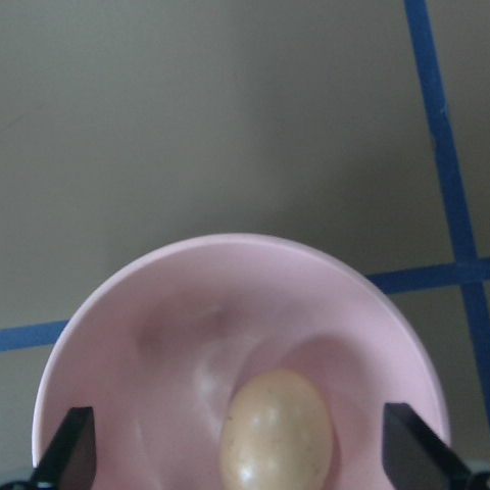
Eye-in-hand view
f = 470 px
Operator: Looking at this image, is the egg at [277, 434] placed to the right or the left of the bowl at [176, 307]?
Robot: right
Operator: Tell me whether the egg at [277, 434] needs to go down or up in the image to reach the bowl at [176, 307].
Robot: up
